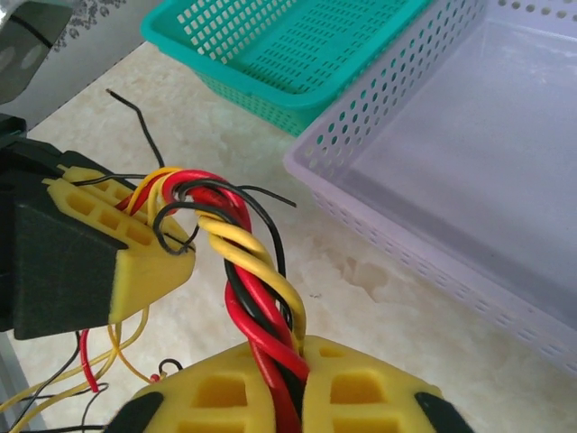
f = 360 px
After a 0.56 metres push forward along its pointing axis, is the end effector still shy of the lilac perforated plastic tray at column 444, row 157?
no
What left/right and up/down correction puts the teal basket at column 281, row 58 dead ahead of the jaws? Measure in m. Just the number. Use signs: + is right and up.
-0.008, 0.062
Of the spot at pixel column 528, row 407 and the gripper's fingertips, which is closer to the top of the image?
the gripper's fingertips
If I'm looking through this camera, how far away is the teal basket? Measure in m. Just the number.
0.457
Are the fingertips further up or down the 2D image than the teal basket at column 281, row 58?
down
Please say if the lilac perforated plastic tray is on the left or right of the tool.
right
